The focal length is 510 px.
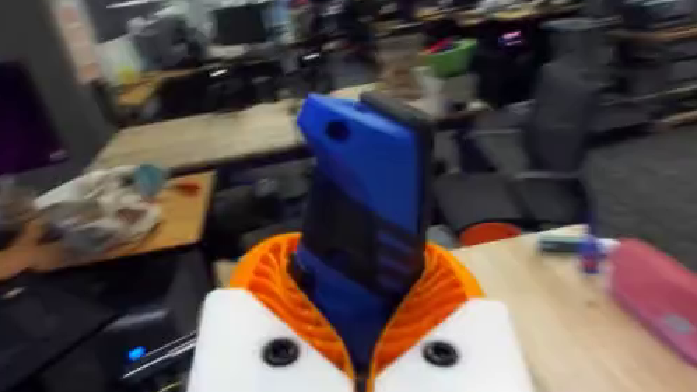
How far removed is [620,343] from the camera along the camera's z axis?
2.413 ft

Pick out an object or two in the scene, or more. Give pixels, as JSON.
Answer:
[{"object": "blue screwdriver", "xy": [363, 191]}]

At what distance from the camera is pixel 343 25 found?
16.564 ft

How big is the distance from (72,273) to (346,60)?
403.5 cm

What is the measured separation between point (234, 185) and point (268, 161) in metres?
0.564

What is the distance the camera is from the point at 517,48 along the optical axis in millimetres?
4067

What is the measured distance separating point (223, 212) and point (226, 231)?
0.127 m

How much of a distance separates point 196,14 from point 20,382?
4.236 m

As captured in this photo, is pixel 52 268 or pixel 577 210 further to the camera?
pixel 577 210

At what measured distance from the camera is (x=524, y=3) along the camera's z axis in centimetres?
411.8

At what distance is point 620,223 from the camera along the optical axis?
226.0cm

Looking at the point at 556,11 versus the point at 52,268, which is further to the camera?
the point at 556,11

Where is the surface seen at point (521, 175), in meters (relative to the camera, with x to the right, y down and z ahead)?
(0.567, -0.066, 1.684)

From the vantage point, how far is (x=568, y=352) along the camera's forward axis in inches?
28.85

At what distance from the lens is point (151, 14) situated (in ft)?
14.512

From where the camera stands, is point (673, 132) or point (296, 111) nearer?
point (296, 111)

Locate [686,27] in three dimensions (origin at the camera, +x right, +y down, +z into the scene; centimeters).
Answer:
(207.5, -103.6, 317.0)

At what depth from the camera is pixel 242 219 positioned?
244.5 cm
